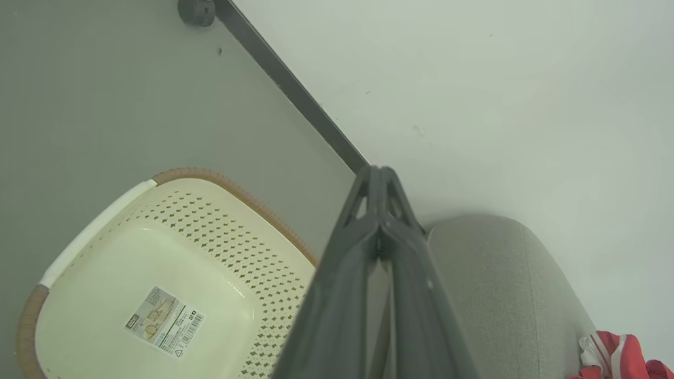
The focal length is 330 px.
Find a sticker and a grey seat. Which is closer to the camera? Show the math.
Sticker: pixel (165, 322), depth ≈ 41.2 cm
Grey seat: pixel (522, 314), depth ≈ 56.3 cm
Compare the depths: 41.2 < 56.3
Closer to the camera: sticker
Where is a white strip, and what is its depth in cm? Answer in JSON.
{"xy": [126, 200], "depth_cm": 28.0}
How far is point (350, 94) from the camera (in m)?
0.68
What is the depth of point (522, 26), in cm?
53.1
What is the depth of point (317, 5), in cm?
58.4
